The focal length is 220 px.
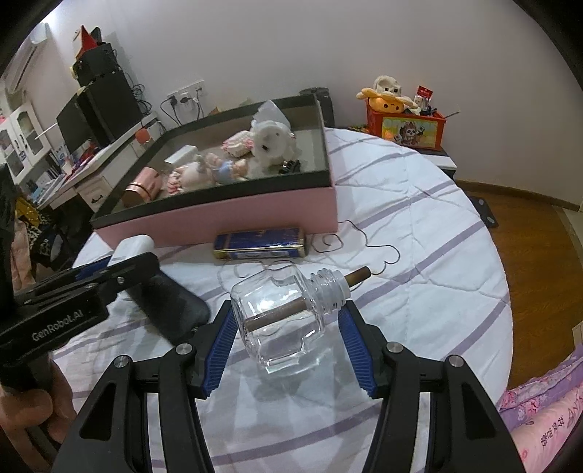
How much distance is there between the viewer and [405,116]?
2.241 ft

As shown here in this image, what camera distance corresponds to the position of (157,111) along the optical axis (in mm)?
968

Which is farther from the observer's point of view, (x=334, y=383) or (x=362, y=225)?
(x=362, y=225)

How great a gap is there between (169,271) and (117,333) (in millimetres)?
87

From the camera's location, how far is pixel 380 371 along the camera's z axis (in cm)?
6.8

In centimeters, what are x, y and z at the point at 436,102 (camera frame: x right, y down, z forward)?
(74.5, -73.8, 75.2)

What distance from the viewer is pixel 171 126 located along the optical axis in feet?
3.436

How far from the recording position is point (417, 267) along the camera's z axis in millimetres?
149

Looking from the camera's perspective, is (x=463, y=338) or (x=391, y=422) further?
(x=463, y=338)

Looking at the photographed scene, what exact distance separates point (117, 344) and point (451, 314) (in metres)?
0.280

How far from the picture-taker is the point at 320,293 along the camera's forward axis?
0.351 feet

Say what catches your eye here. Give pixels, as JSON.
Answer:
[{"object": "clear glass bottle", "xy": [280, 317]}]

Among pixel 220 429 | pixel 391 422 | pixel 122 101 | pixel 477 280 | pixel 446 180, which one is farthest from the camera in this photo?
pixel 122 101

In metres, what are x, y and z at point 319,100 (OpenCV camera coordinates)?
(0.133, -0.617, 0.772)

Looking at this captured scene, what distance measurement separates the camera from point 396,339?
0.400ft

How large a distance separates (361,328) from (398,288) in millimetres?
70

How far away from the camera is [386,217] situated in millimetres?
183

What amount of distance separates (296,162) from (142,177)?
0.212 meters
